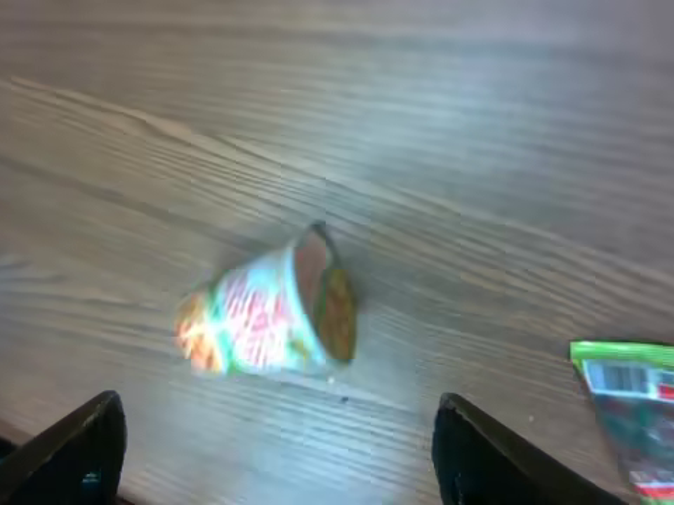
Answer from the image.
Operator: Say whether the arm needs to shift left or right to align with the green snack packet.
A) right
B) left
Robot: A) right
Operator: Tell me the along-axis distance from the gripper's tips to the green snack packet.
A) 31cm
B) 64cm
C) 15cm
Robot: C) 15cm
